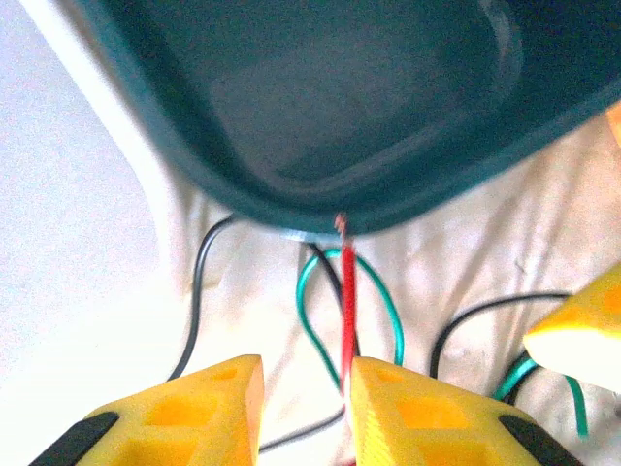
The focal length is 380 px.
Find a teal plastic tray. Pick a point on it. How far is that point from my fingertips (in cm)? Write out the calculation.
Where the fingertips would meet: at (307, 375), depth ≈ 9.4 cm
Teal plastic tray: at (307, 112), depth ≈ 15.9 cm
Forward = object depth - fingertip depth = 15.9 - 9.4 = 6.5 cm
Right of the fingertips ≈ 0.0 cm
Down from the fingertips ≈ -8.6 cm
Straight-line distance = sqrt(forward^2 + right^2 + down^2) = sqrt(6.5^2 + 0.0^2 + (-8.6)^2) = 10.8 cm
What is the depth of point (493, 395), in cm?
16.6
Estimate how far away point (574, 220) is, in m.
0.172
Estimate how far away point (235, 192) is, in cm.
9.3
